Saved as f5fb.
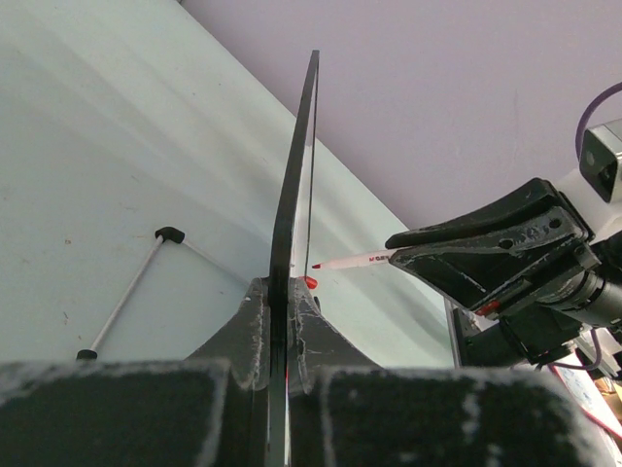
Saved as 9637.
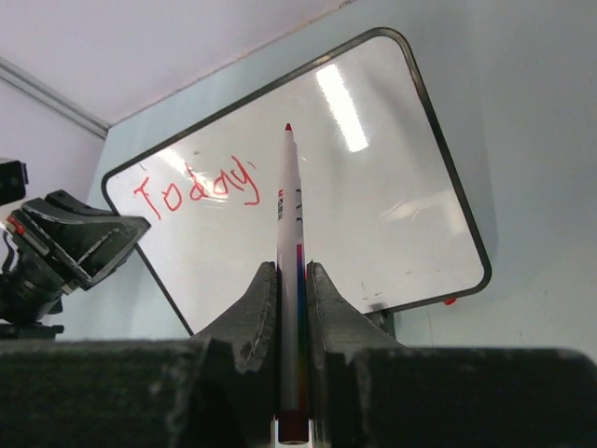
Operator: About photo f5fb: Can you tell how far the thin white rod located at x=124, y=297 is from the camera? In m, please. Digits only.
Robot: 0.282
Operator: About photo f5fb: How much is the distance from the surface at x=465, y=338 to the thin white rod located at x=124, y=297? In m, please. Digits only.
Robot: 0.546
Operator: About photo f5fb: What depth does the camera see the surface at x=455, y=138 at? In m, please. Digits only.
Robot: 0.809
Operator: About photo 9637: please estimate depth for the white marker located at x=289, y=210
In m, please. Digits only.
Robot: 0.154
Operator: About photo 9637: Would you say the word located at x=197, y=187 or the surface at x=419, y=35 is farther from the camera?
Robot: surface at x=419, y=35
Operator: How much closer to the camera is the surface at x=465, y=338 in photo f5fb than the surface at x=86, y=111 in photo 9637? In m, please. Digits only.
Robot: 0.187
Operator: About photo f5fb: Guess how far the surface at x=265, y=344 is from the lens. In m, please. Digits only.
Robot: 0.089
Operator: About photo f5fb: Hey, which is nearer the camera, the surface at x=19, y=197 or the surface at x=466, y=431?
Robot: surface at x=466, y=431
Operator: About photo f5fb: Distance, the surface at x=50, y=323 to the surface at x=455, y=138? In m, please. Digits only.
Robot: 0.752
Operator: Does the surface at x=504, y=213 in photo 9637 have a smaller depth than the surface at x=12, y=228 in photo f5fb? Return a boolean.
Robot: false
